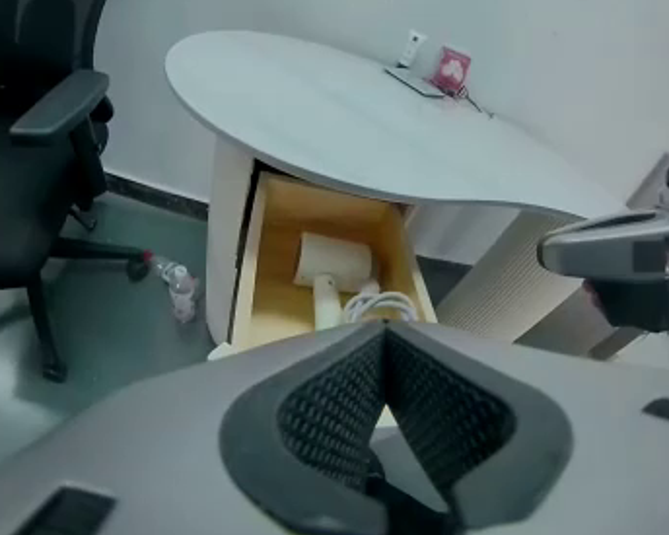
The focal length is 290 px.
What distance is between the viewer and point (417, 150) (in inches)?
13.06

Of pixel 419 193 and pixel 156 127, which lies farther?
pixel 156 127

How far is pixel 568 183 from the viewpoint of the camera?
522 mm

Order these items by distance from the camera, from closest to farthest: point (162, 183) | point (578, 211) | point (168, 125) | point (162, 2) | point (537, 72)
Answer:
point (578, 211) → point (162, 2) → point (537, 72) → point (168, 125) → point (162, 183)

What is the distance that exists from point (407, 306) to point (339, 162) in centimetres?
17.5

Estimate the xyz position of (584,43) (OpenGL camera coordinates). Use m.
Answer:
(0.758, 0.632, -0.515)

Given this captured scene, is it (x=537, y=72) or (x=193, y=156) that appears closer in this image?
(x=537, y=72)

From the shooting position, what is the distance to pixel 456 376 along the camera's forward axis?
7.7 centimetres

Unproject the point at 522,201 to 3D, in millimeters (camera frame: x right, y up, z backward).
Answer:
(256, 79, -345)

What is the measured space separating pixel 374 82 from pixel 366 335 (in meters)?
0.530

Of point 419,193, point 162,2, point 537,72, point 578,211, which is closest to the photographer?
point 419,193

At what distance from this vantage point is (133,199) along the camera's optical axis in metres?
1.002

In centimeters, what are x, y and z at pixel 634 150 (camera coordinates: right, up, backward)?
(124.1, 39.5, -77.4)

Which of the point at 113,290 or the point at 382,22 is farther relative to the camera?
the point at 113,290

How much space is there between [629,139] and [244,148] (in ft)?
4.549

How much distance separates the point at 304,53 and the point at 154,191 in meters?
0.799

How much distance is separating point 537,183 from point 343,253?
0.361 m

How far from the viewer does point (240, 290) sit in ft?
0.976

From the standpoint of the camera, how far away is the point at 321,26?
0.573 metres

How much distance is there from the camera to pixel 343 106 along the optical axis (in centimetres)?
34.9

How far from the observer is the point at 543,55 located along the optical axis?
1.865 ft

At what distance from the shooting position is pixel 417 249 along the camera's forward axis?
121.0cm

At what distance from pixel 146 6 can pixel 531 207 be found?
1.007 meters
